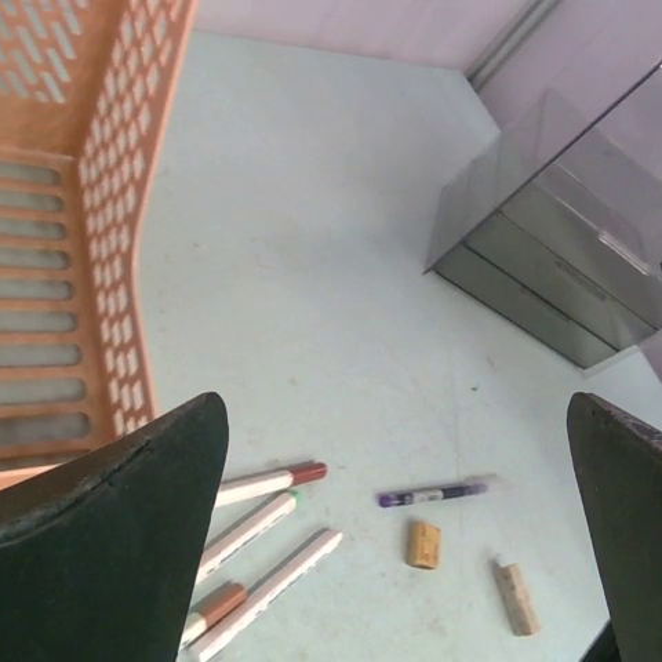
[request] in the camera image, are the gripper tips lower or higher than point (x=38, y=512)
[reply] higher
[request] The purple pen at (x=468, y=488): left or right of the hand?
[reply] right
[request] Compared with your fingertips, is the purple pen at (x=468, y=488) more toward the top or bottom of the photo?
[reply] bottom
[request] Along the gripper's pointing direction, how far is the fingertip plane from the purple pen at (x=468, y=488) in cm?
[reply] 14cm
